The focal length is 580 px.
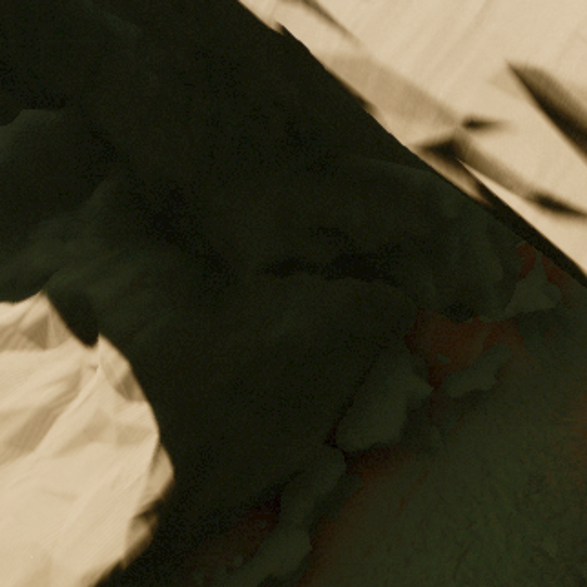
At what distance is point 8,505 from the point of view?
460 inches

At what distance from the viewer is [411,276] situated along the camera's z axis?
12.9m

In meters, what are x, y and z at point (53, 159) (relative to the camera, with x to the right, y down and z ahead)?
(-6.24, -3.53, 14.80)

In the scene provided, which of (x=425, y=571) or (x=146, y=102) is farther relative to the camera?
(x=425, y=571)

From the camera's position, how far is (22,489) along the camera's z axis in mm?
11854

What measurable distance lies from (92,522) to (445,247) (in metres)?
9.40

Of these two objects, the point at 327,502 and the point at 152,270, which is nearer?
the point at 152,270

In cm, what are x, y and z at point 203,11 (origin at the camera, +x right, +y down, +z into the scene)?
(-175, -548, 1086)

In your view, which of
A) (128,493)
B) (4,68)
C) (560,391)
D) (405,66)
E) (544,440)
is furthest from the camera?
(560,391)

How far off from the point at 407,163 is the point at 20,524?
999 cm

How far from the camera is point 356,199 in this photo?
42.5ft

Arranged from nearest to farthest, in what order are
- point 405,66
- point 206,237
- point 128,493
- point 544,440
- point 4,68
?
point 405,66
point 128,493
point 206,237
point 4,68
point 544,440

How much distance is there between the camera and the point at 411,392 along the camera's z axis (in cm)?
2037

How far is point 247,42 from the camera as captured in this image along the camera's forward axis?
10.5m

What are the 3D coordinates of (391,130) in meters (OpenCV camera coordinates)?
(1.33, -2.26, 7.85)

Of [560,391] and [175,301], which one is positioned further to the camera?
[560,391]

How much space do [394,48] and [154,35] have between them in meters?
6.66

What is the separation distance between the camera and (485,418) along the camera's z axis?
2164 centimetres

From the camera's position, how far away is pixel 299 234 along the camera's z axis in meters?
12.8

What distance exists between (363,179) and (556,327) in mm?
16172

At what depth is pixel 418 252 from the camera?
1310 cm

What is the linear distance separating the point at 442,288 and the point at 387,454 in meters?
8.28

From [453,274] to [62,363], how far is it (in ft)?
29.1
